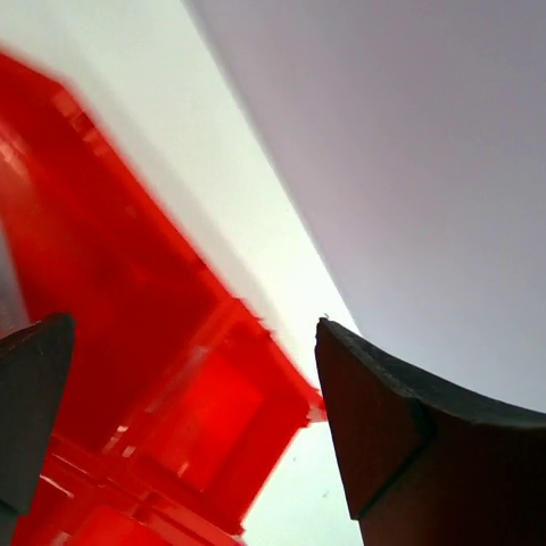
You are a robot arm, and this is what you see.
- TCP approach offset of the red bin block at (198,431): 48 mm.
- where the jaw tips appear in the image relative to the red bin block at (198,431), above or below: Above.
